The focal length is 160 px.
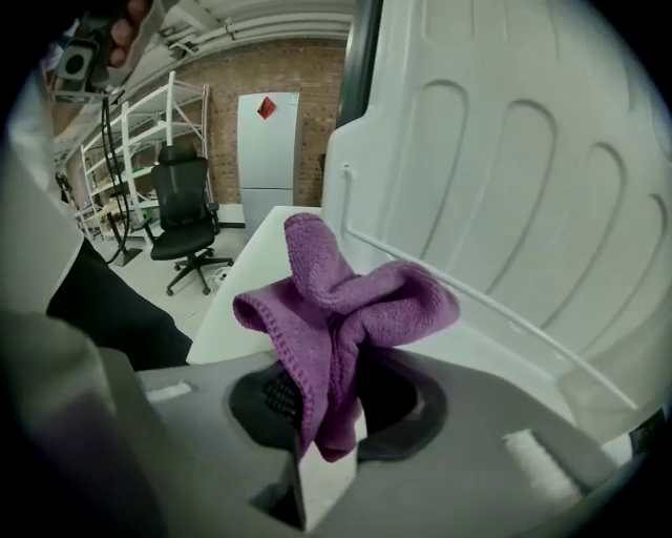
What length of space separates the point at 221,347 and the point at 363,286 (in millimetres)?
186

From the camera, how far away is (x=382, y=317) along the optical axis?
90 millimetres

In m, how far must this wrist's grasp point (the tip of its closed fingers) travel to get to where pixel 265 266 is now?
0.22

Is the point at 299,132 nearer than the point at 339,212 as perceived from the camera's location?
No

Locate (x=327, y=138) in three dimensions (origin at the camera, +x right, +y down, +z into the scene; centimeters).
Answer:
(-13.7, -135.7, 141.9)

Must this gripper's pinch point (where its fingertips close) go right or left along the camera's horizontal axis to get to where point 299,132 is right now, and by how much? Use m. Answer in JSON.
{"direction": "left", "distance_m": 0.352}

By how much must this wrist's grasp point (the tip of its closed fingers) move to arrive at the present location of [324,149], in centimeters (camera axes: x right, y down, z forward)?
(-15.5, -130.9, 138.5)

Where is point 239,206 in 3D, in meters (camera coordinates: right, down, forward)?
(-1.256, -0.738, 1.727)

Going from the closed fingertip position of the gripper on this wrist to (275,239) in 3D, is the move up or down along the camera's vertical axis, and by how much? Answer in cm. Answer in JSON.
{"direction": "up", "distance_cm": 11.6}

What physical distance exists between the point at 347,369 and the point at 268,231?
1.270 ft

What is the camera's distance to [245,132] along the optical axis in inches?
35.74

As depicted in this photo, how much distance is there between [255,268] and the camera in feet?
0.88

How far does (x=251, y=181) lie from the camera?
114.4cm

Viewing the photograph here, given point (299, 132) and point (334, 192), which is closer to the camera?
point (334, 192)

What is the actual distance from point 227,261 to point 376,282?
61.31 inches

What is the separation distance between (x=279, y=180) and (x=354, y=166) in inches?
53.15

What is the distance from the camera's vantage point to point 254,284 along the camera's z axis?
0.24m

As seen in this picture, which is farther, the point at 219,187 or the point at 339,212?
the point at 219,187

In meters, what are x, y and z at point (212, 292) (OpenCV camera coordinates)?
(-1.007, 0.217, 1.044)

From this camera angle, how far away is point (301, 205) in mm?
1843

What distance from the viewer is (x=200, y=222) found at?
1.05 meters

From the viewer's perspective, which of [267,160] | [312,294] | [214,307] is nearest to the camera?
[312,294]

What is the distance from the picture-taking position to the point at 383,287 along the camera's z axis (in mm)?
92

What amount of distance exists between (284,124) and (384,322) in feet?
4.72

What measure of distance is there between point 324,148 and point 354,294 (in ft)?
6.23

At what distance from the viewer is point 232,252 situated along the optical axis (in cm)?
145.0

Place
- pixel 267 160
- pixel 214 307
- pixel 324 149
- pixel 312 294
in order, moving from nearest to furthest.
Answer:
pixel 312 294, pixel 214 307, pixel 267 160, pixel 324 149
